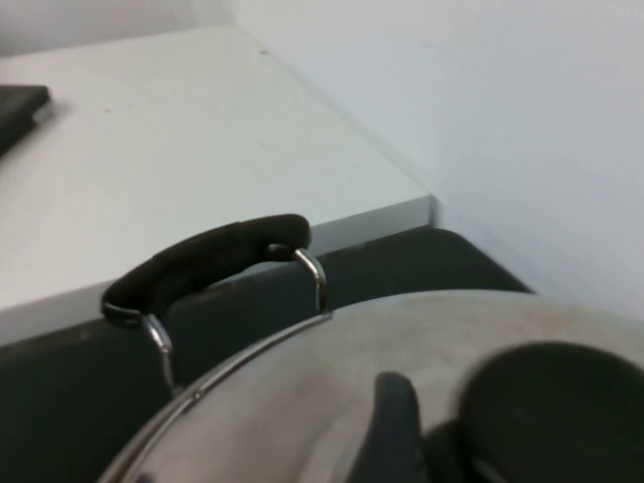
Operator: What is the depth value of the surface at (414, 453), in m?
Robot: About 0.088 m.
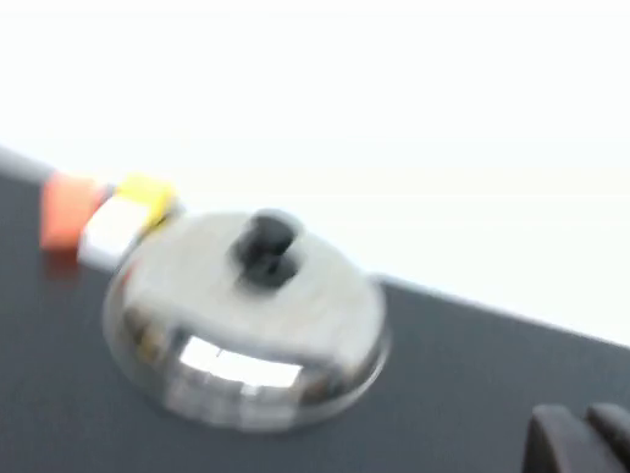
Operator: What is the depth value of the surface at (126, 223), in m?
Robot: About 0.608 m.
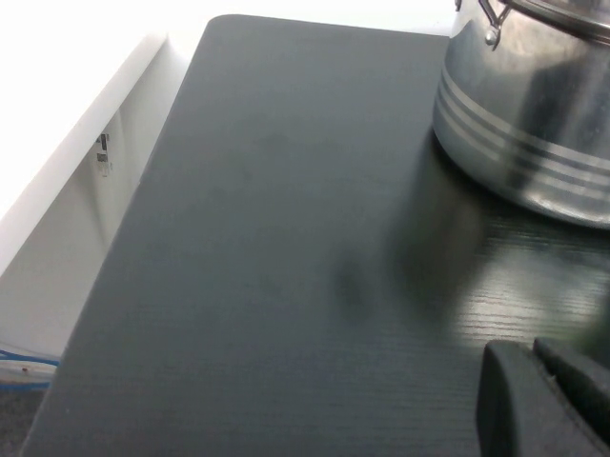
Operator: What is the depth value of the surface at (509, 269), in m?
Robot: About 0.327 m.
